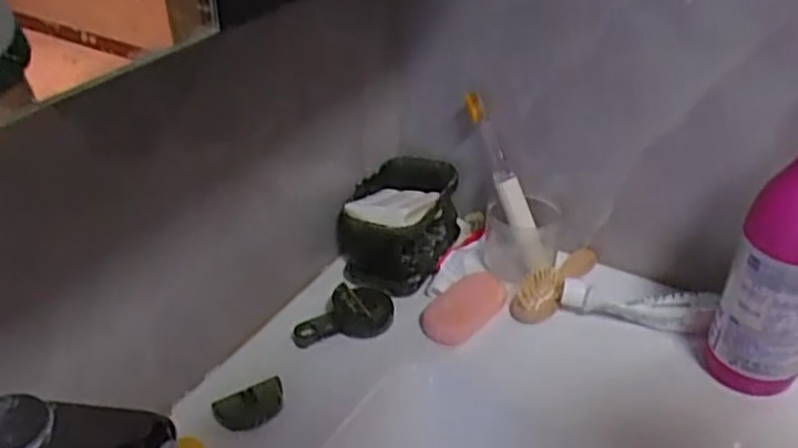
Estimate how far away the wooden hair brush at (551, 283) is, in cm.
69.8
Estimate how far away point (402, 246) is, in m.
0.688
